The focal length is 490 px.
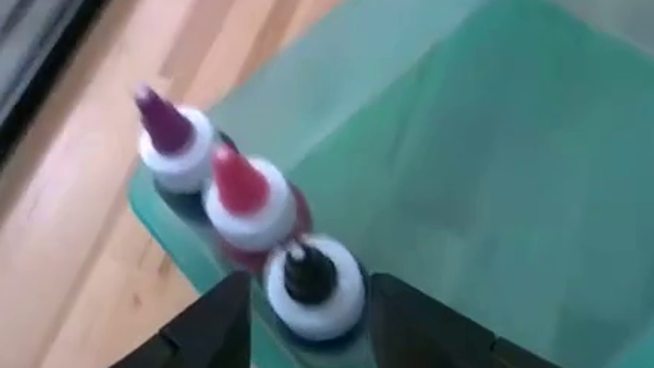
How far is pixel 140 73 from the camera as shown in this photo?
12.38 inches

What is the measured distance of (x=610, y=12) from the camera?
28.5 cm

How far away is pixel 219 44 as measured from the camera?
31.7 centimetres

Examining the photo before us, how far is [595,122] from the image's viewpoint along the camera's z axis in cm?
25.9

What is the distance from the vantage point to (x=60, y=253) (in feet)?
0.855

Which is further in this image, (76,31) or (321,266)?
(76,31)

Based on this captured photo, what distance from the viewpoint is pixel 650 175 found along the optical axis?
0.244 m

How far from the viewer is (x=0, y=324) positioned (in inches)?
9.61

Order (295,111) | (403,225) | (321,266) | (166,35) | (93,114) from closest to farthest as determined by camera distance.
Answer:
(321,266)
(403,225)
(295,111)
(93,114)
(166,35)

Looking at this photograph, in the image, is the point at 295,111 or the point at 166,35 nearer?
the point at 295,111

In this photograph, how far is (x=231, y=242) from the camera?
6.04 inches

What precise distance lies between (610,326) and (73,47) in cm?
35.2

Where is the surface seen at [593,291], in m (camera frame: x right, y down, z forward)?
(0.114, 0.047, 0.222)

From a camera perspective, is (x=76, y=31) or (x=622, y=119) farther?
(x=76, y=31)

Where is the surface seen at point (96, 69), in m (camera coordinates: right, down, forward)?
(-0.156, -0.078, 0.321)

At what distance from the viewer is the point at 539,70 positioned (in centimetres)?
27.7

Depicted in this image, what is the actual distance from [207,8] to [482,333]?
31.1 centimetres

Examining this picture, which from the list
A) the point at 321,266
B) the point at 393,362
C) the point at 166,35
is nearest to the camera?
the point at 393,362

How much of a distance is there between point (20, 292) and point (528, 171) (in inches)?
10.81

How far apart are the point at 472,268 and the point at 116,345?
0.580 ft

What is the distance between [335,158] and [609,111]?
137 millimetres

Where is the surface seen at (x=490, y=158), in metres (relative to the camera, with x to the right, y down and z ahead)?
(0.080, -0.012, 0.257)

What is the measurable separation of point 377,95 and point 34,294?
22.0 centimetres
